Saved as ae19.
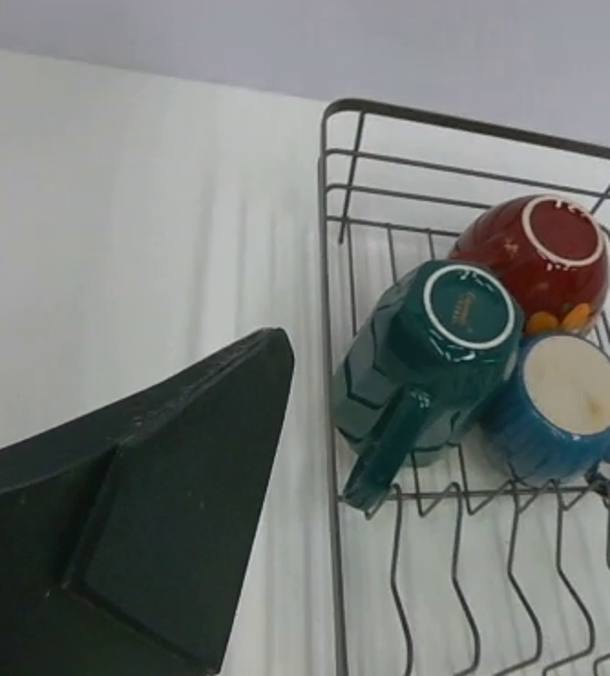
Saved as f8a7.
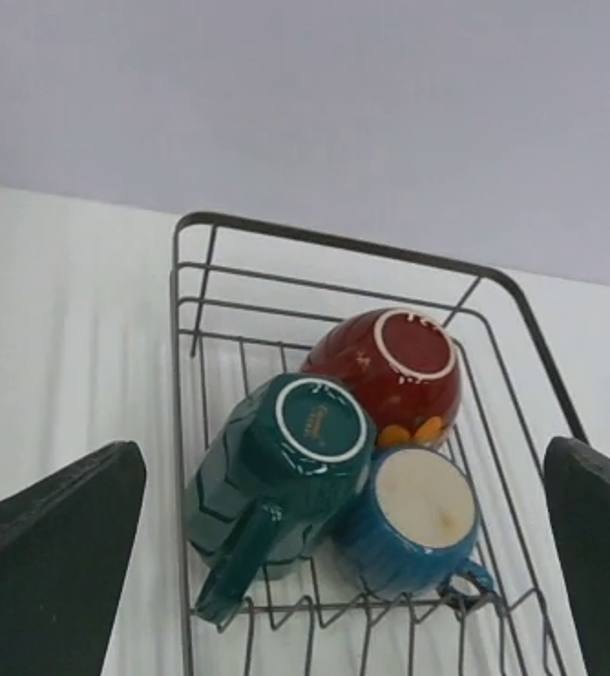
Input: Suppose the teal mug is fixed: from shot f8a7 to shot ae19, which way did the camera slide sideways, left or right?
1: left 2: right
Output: 1
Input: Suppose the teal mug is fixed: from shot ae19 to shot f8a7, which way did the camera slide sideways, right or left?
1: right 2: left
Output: 1
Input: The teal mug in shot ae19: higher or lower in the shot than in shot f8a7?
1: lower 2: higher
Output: 2
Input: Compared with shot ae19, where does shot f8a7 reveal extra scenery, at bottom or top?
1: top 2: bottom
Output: 1
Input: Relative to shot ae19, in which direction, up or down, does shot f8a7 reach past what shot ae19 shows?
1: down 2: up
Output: 2
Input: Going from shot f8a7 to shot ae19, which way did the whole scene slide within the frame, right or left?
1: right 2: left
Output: 1
